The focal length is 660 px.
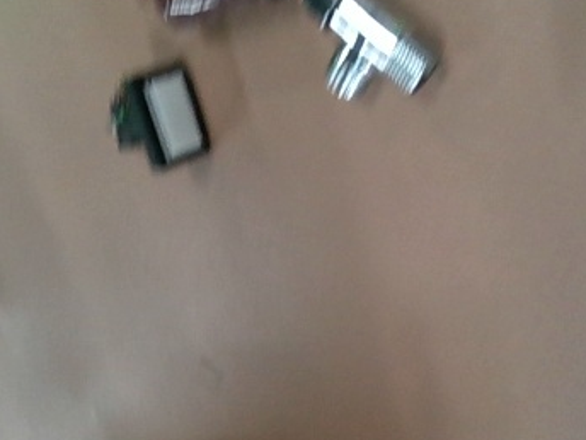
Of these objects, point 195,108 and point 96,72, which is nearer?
point 195,108

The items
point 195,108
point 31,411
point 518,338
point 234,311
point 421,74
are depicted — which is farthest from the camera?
point 31,411

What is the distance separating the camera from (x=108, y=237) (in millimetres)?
458

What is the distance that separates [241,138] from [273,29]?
0.201 feet

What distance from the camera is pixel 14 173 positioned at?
0.50 metres

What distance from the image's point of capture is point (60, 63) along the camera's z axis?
1.365 feet

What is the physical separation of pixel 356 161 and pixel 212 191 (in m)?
0.10

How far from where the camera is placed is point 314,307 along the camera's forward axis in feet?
1.20

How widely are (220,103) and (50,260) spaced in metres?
0.24

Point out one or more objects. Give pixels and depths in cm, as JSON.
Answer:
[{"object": "metal fitting", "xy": [373, 38], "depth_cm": 26.4}]

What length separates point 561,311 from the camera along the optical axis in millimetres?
278

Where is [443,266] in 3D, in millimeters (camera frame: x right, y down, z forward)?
(70, 22, 305)

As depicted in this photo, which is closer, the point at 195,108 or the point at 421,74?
the point at 421,74

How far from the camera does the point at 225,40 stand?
0.33 meters

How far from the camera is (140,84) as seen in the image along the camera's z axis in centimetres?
33.9

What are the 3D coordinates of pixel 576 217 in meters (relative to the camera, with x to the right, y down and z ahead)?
(0.112, -0.001, 0.260)

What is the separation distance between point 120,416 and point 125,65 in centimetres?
31.1

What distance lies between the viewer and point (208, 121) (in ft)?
1.18
